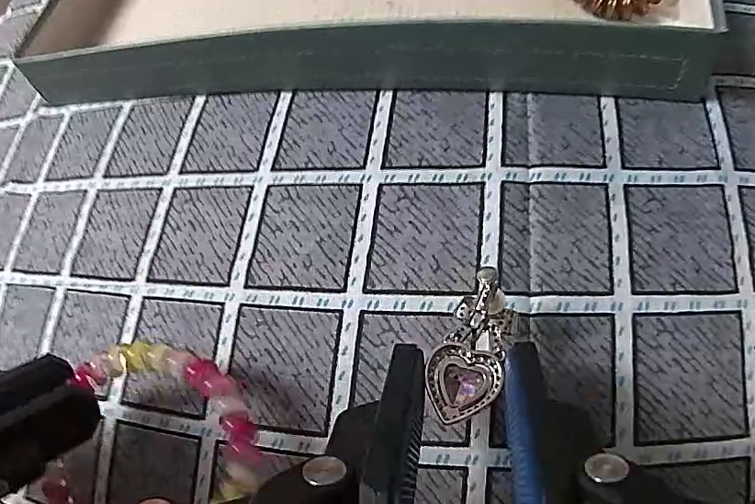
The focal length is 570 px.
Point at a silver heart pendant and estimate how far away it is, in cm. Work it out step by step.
Location: (462, 379)
Opposite edges: (446, 341), (480, 409)
Size in the image = √((480 - 446)² + (409 - 341)²) = 76 px
Physical size ≈ 1.8 cm
Distance = focal length × physical size / size in the image = 570 × 1.8 / 76 = 13.5 cm
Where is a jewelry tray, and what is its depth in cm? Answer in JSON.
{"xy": [375, 1], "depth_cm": 21.9}
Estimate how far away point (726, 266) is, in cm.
15.8
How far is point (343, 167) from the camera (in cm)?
18.5
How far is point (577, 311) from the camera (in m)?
0.156
